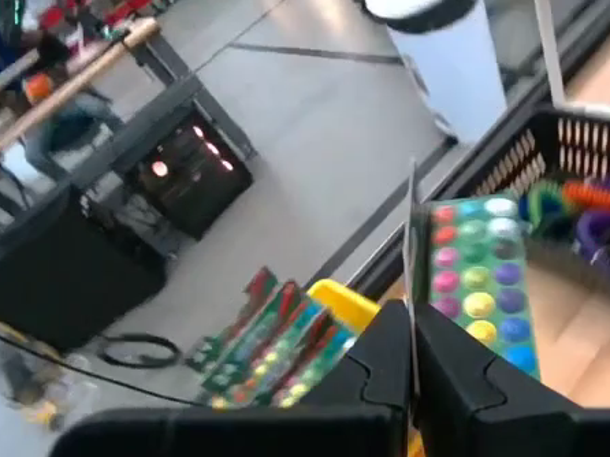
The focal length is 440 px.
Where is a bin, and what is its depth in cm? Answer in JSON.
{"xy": [436, 25], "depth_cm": 143.7}
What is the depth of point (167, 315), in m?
1.990
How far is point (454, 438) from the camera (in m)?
0.067
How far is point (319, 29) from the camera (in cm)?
352.4
